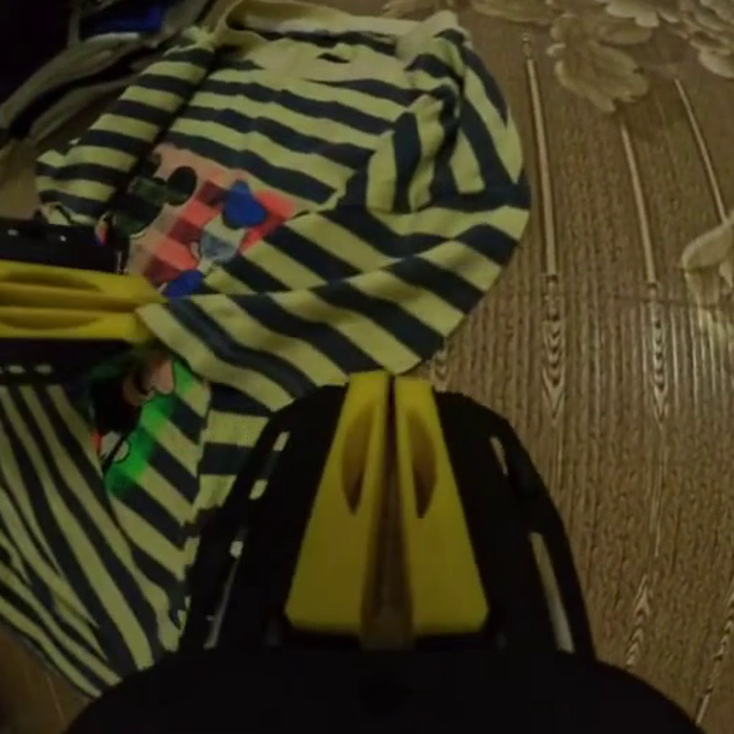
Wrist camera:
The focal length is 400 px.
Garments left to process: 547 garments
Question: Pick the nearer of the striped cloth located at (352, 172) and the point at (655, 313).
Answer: the point at (655, 313)

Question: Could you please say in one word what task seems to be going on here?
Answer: Folding

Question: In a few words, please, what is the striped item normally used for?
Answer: Wearing as clothing

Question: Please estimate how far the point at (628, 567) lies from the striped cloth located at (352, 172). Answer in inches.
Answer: approx. 14.4 inches

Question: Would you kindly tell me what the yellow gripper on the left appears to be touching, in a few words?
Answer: The striped garment

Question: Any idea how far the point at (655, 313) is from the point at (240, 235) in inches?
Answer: approx. 13.3 inches

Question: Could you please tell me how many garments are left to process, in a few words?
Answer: 547 garments

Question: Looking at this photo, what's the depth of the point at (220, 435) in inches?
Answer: approx. 11.8 inches

